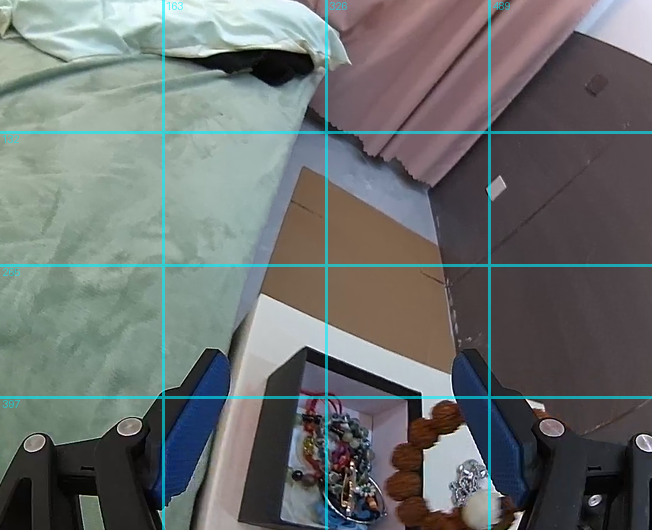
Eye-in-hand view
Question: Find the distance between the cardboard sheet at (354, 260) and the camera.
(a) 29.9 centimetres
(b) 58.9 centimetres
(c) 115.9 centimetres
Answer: (c) 115.9 centimetres

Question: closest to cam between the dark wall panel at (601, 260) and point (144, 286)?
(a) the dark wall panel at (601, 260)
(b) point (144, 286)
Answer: (b) point (144, 286)

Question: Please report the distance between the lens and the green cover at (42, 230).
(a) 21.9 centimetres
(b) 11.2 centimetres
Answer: (a) 21.9 centimetres

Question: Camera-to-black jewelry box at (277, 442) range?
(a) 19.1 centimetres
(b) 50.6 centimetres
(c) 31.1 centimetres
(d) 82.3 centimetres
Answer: (a) 19.1 centimetres

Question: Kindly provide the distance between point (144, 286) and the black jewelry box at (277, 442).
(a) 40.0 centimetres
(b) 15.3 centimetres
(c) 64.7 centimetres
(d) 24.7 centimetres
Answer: (b) 15.3 centimetres

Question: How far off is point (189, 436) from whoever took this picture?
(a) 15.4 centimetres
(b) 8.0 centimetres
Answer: (b) 8.0 centimetres

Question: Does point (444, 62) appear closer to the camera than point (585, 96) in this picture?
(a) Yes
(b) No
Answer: (b) No

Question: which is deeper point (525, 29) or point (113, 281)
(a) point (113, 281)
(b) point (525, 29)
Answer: (b) point (525, 29)

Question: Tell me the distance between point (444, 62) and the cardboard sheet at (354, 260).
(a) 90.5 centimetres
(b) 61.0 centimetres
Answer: (a) 90.5 centimetres

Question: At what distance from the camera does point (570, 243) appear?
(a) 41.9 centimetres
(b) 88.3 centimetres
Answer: (b) 88.3 centimetres

